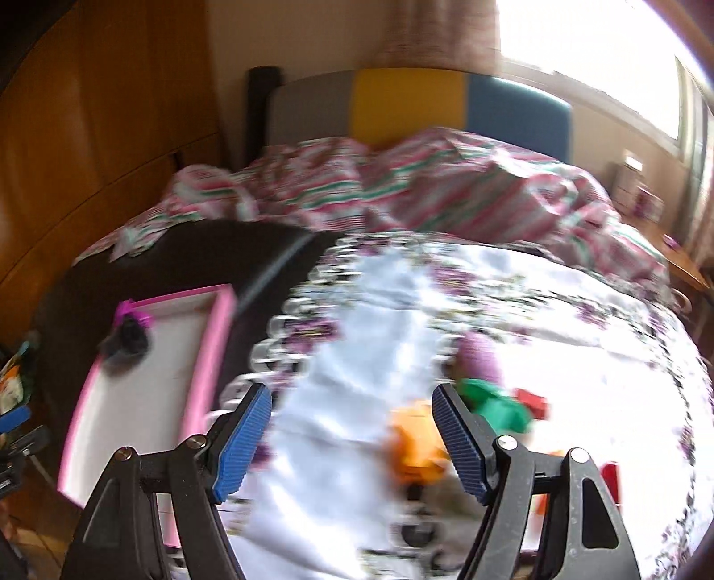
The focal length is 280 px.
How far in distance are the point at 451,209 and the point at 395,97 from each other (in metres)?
0.508

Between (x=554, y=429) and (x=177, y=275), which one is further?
(x=177, y=275)

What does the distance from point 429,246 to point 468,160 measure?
0.314 metres

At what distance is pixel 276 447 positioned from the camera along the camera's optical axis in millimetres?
209

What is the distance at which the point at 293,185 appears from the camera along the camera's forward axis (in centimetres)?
64.2

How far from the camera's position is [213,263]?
433mm

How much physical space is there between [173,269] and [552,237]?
711 mm

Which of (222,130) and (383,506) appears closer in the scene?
(383,506)

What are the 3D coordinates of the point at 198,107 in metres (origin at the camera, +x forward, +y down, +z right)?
(0.964, -1.061, -0.789)

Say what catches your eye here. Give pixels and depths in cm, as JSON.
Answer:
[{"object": "red block", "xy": [533, 401], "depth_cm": 19.5}, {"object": "tray", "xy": [209, 348], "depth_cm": 25.6}, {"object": "orange toy", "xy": [417, 451], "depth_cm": 18.4}]

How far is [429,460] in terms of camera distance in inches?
6.91

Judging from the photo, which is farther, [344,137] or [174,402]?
[344,137]

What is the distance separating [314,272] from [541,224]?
1.375 feet

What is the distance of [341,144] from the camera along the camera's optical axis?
70.6 centimetres

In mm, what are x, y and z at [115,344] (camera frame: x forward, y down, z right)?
(248, 41, -295)

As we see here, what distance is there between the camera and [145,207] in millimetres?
911

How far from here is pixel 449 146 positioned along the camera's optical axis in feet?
1.860

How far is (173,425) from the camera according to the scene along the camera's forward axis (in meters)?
0.215
